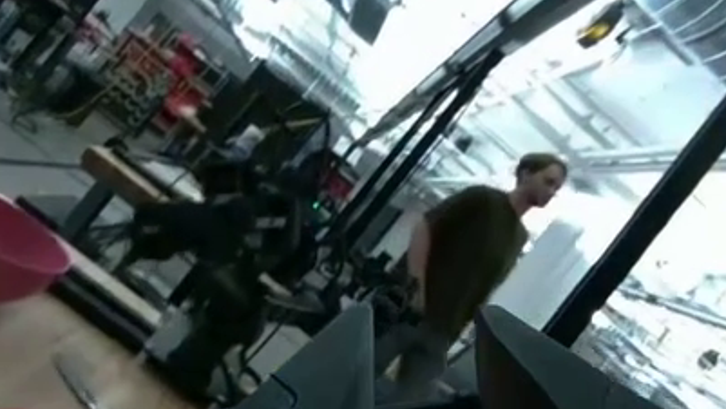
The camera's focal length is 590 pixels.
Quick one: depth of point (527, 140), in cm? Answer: Depth: 478.4 cm.
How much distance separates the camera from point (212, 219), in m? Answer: 0.591 m, roughly.
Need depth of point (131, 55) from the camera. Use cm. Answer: The depth is 493.8 cm.
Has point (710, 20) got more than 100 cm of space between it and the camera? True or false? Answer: True
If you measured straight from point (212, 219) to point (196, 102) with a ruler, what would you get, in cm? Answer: roughly 470.2 cm
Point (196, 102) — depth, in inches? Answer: 198.3 in or so.
